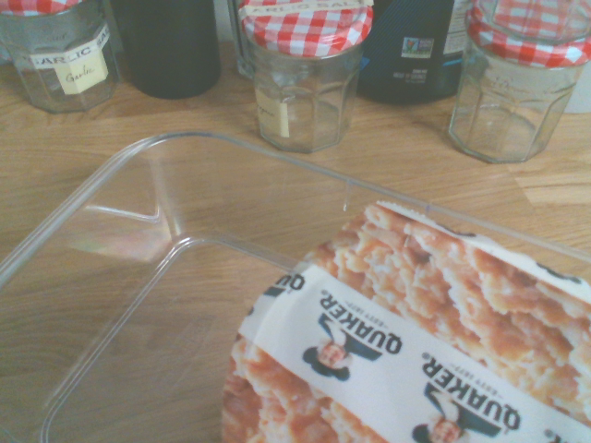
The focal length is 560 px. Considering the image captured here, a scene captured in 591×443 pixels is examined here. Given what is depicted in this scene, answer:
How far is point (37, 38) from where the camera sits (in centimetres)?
37.2

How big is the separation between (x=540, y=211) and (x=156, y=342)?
255mm

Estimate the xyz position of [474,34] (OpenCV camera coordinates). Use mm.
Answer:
(107, -109, 340)

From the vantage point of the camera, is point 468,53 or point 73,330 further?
point 468,53

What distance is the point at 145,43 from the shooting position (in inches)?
15.98

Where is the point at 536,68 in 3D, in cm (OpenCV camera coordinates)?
(14.0, -8.6, 33.0)

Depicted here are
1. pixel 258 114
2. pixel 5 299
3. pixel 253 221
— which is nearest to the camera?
pixel 5 299

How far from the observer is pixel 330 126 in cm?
39.0

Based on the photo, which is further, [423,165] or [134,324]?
[423,165]

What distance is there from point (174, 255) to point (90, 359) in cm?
7.5

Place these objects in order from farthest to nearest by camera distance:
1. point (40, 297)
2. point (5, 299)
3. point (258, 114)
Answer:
point (258, 114) → point (40, 297) → point (5, 299)

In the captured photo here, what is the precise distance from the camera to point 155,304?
1.038ft

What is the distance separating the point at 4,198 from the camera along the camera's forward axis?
36.7cm

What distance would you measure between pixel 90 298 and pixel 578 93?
0.365m

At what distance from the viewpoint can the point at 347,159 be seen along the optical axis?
398 mm

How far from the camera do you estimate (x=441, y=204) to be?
0.373 m

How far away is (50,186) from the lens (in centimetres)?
37.5

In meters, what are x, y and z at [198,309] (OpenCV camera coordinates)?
(-0.055, 0.053, 0.315)

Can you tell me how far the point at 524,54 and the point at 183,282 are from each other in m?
0.237

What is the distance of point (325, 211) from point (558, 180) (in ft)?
0.571

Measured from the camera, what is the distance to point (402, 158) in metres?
0.400

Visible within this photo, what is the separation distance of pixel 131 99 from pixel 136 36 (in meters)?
0.053

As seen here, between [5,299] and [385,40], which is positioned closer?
[5,299]
